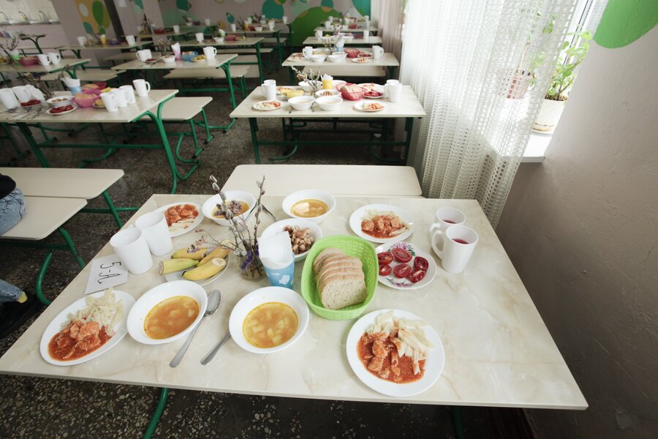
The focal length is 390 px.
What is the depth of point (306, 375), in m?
0.759
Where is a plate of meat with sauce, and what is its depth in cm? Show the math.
Location: (395, 353)
Endpoints: (348, 334), (442, 371)
Size in pixels = sqrt((442 - 348)^2 + (371 - 334)^2) = 101 px
True size: about 20.5 cm
Distance = focal length * true size / size in pixels = 390 * 20.5 / 101 = 79.2 cm
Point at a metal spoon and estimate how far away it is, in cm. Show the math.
Location: (208, 311)
Endpoints: (172, 366), (218, 290)
Size in pixels = sqrt((218 - 172)^2 + (366 - 290)^2) = 89 px
True size: about 20.8 cm
Distance = focal length * true size / size in pixels = 390 * 20.8 / 89 = 91.1 cm
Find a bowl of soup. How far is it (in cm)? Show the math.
Location: (268, 320)
Endpoints: (230, 332), (308, 306)
Size in pixels = sqrt((308 - 230)^2 + (332 - 306)^2) = 82 px
True size: about 17.9 cm
Distance = focal length * true size / size in pixels = 390 * 17.9 / 82 = 85.1 cm
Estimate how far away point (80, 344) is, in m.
0.814
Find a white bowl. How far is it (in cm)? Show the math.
Location: (265, 299)
Endpoints: (229, 328), (305, 303)
Size in pixels = sqrt((305 - 229)^2 + (328 - 303)^2) = 80 px
True size: about 18.1 cm
Distance = focal length * true size / size in pixels = 390 * 18.1 / 80 = 88.2 cm
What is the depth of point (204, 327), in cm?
85.5
